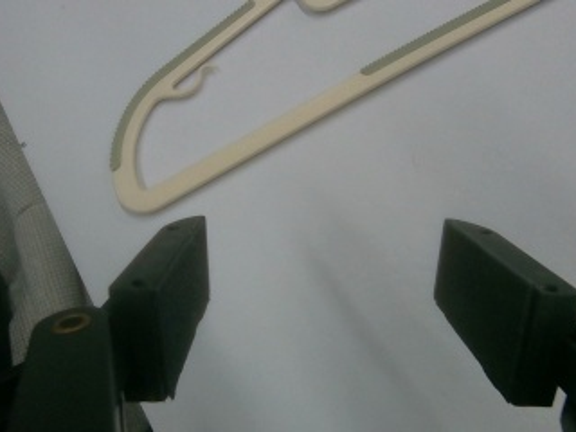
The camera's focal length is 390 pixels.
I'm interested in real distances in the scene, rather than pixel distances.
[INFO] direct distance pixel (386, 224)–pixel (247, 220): 63 millimetres
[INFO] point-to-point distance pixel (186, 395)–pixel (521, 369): 134 millimetres
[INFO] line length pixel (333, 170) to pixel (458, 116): 66 millimetres
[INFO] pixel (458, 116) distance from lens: 188 millimetres
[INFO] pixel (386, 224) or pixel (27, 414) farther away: Pixel (386, 224)
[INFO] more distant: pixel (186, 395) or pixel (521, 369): Pixel (186, 395)
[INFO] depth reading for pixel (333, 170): 186 millimetres
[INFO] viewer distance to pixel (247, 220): 183 millimetres
